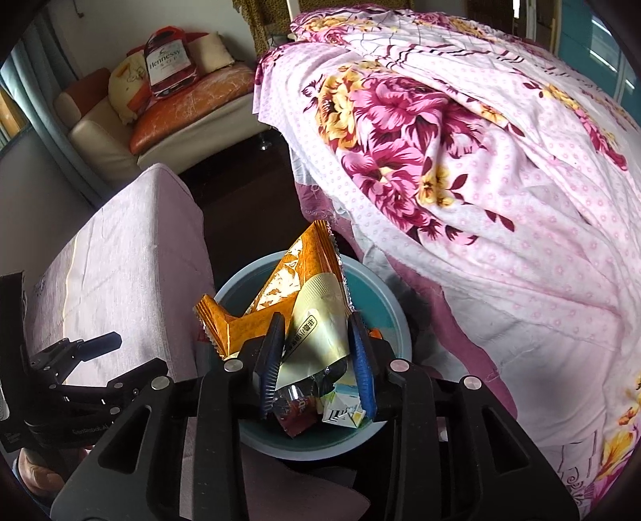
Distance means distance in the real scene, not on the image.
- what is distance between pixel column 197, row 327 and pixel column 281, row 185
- That's roughly 880 mm.
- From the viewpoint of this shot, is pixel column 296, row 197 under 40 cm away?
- no
